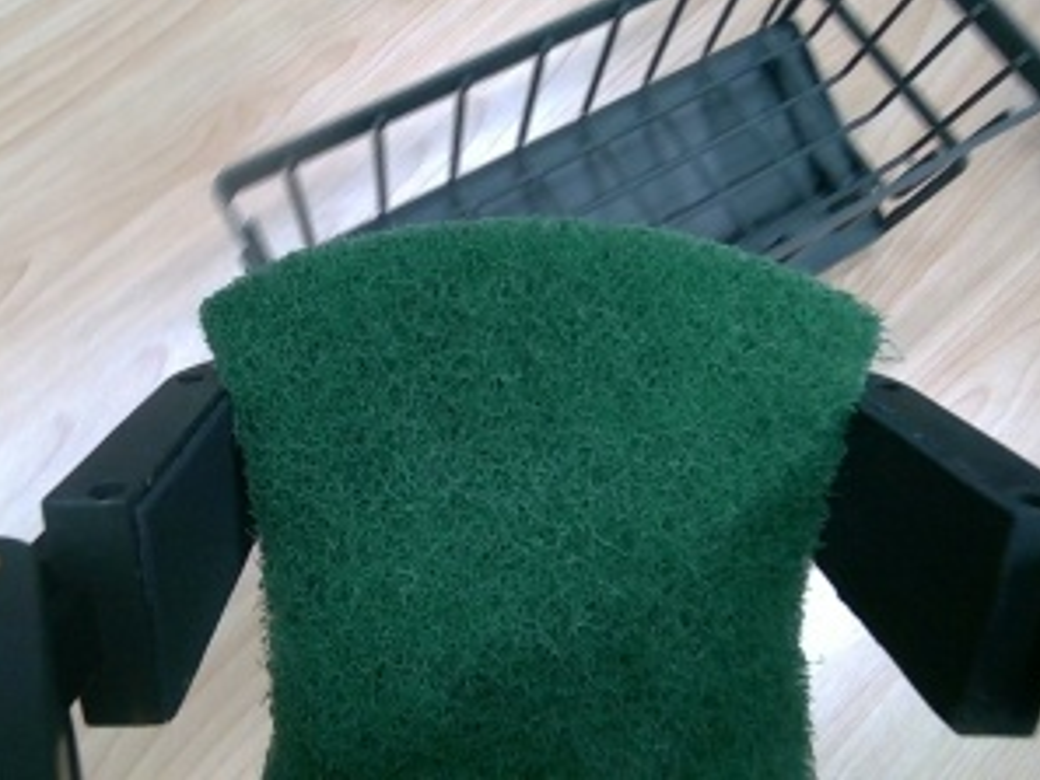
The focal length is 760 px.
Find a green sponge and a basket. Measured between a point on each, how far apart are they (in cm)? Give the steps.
Green sponge: pixel (548, 396), depth: about 7.9 cm
Basket: pixel (754, 106), depth: about 29.6 cm
Offset in the image plane: about 15.0 cm
Depth offset = 29.6 - 7.9 = 21.7 cm
Total distance = sqrt(offset in the image plane^2 + depth offset^2) = sqrt(15.0^2 + 21.7^2) = 26.4 cm
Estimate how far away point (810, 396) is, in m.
0.081
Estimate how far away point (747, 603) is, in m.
0.082
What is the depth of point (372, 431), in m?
0.080
